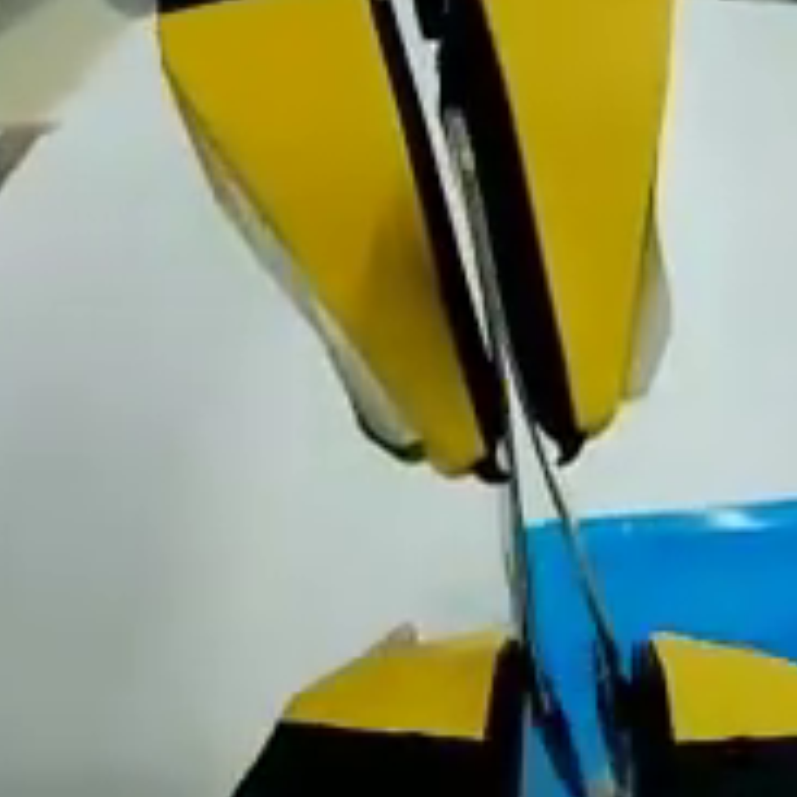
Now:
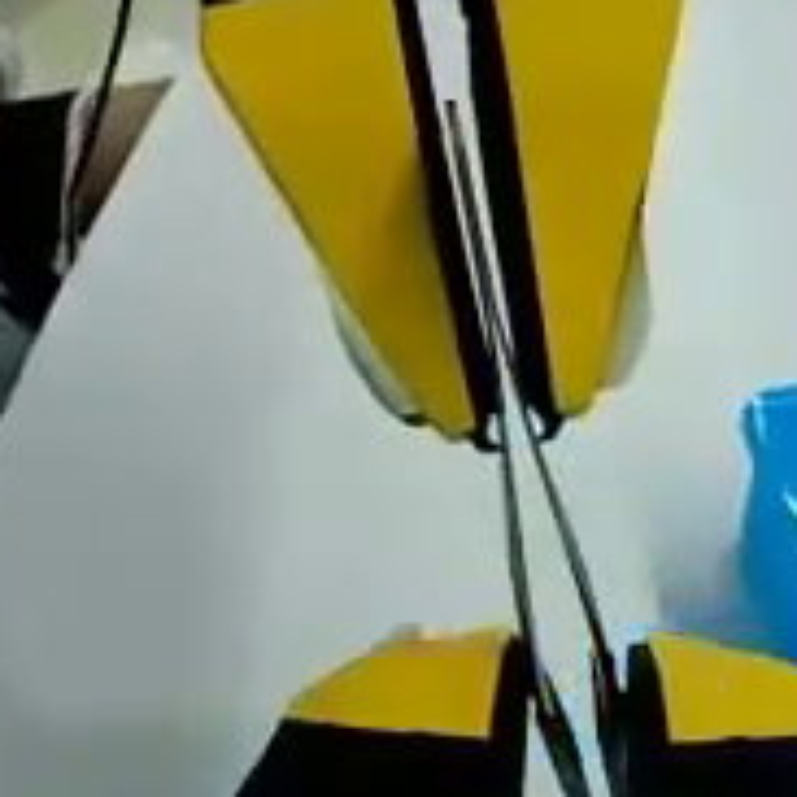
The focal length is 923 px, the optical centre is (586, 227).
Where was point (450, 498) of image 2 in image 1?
[234, 611]
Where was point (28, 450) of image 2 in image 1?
out of view
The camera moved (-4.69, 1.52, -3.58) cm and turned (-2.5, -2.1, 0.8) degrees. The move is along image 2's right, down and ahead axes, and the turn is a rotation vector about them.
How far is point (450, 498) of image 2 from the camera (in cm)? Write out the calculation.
Same point in image 1: (234, 611)
Lens distortion: too large to triangulate
Estimated depth ≈ 27.3 cm
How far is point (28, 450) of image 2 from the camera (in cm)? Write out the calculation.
Same point in image 1: out of view, so can't triangulate
Estimated depth ≈ 26.5 cm
